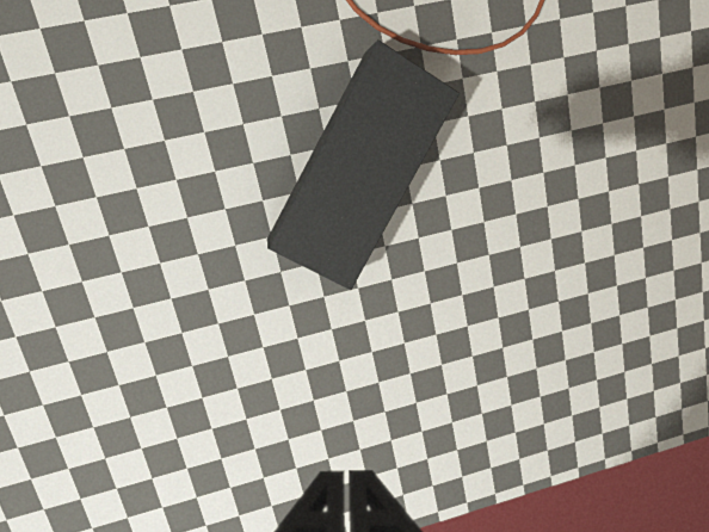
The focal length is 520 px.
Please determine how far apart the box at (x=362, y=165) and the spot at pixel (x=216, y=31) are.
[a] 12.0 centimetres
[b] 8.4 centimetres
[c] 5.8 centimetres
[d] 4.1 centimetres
[a] 12.0 centimetres
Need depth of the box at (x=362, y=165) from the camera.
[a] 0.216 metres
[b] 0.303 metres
[b] 0.303 metres
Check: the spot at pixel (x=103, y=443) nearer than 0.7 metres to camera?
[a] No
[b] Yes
[b] Yes
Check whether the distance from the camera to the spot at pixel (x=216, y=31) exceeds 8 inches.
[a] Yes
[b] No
[a] Yes
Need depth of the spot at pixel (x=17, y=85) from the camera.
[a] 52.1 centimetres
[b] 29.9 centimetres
[b] 29.9 centimetres
